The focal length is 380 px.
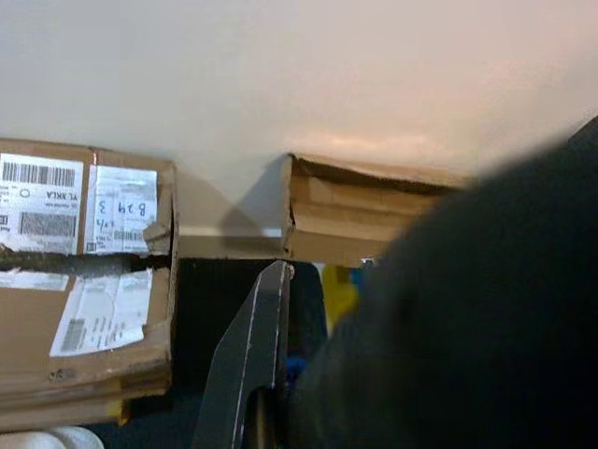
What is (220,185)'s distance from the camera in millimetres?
645

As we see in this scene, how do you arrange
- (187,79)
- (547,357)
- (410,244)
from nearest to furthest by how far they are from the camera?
(547,357) < (410,244) < (187,79)

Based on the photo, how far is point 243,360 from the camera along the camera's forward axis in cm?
7.8

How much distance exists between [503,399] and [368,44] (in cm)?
46.0

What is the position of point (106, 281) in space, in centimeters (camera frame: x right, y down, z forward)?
(-26.4, 7.7, 50.4)

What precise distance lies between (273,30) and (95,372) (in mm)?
434

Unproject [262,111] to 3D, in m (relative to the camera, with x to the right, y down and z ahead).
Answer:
(-0.056, -0.155, 0.520)

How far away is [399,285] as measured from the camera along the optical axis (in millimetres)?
98

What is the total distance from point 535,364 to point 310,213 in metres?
0.476

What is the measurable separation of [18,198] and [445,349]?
58.4 cm

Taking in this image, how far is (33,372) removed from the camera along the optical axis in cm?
40.5

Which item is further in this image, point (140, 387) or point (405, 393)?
point (140, 387)

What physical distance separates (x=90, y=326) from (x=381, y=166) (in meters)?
0.485

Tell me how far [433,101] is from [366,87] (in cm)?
11.1

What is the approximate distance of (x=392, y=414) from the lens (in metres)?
0.075

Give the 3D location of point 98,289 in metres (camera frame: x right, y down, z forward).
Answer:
(-0.266, 0.086, 0.490)

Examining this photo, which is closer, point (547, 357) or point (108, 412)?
point (547, 357)

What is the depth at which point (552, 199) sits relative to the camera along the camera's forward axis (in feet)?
0.247

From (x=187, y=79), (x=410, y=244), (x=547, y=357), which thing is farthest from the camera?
(x=187, y=79)

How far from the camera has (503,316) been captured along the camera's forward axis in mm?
75

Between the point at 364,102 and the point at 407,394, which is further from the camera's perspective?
the point at 364,102

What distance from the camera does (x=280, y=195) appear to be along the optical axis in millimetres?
690

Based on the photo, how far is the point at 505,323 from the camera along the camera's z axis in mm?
74
